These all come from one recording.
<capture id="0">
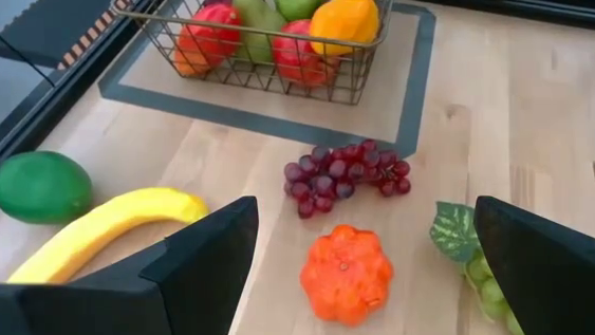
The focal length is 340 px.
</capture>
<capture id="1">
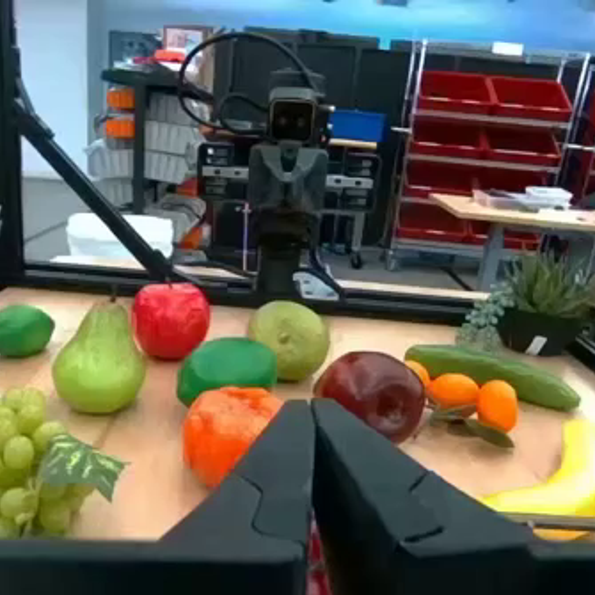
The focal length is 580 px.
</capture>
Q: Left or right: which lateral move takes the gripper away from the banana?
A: left
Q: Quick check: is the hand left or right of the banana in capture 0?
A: right
